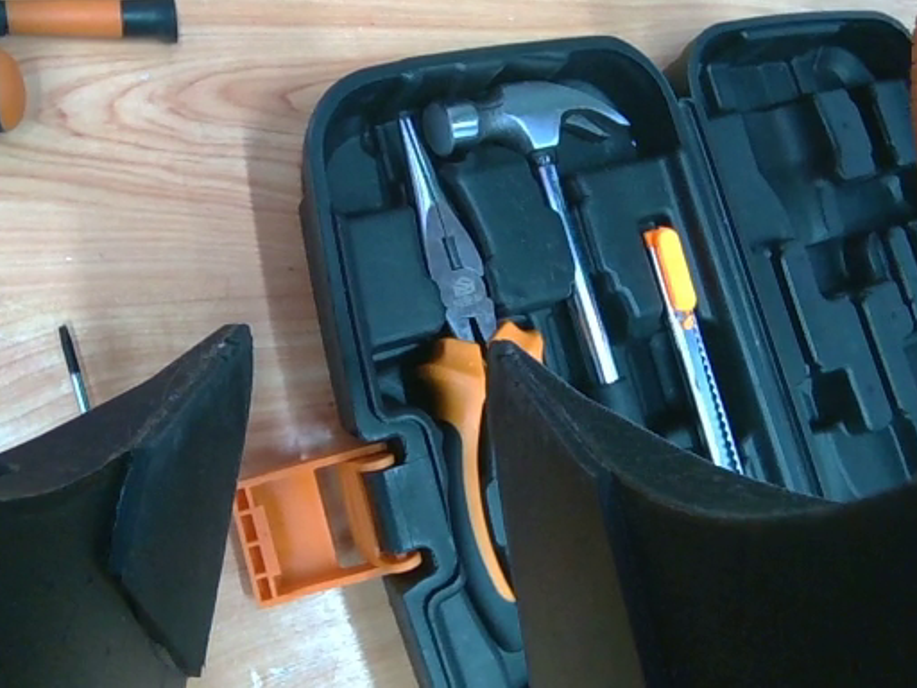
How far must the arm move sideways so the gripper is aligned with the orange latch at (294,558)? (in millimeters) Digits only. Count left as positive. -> 21
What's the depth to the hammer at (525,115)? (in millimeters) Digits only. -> 237
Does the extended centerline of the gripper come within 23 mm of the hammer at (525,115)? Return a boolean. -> false
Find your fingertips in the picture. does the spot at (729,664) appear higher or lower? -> lower
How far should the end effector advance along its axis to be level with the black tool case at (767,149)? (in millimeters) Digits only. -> 145
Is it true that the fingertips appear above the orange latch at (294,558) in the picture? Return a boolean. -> true
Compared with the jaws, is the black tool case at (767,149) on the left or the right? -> right
